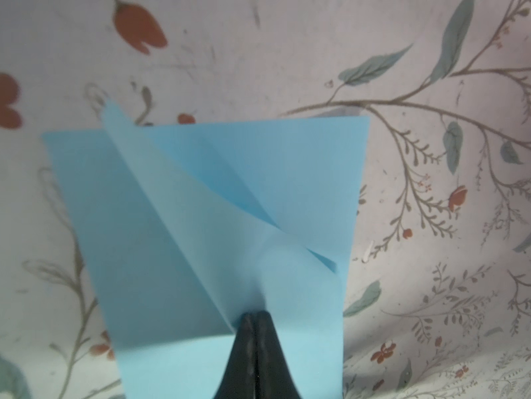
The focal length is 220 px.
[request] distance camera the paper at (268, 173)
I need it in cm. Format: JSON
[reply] {"result_cm": 7.7}
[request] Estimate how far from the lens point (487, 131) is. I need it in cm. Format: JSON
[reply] {"result_cm": 10.4}
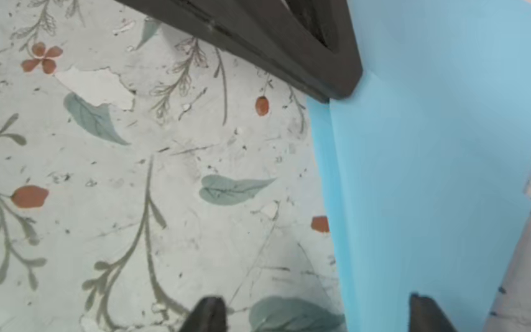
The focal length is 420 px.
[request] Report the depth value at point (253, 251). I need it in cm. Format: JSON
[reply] {"result_cm": 14.9}
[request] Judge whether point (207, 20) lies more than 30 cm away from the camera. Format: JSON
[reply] {"result": false}
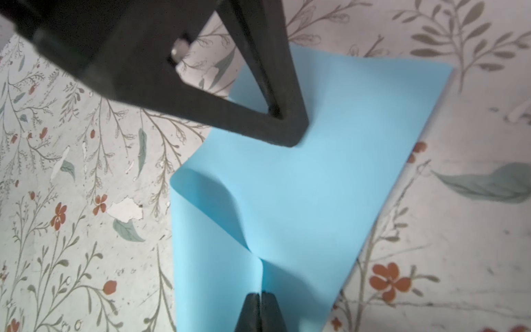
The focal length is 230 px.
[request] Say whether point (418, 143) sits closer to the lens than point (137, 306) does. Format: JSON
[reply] {"result": true}
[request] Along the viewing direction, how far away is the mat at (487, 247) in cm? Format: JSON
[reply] {"result_cm": 7.8}
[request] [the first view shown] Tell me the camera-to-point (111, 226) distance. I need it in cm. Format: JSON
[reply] {"result_cm": 6.7}
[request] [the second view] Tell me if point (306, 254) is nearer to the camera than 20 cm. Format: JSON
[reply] {"result": true}
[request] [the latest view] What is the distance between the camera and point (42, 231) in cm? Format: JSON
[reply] {"result_cm": 17.4}
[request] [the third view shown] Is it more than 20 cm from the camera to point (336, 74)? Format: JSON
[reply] {"result": false}
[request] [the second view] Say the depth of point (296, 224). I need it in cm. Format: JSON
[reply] {"result_cm": 15.2}
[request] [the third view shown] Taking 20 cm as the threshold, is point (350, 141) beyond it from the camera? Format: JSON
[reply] {"result": false}
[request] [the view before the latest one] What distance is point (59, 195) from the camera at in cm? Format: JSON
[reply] {"result_cm": 15.7}
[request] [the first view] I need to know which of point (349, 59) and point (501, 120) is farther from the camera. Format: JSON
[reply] {"result": "point (501, 120)"}
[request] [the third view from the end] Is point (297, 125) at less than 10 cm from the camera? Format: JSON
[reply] {"result": true}
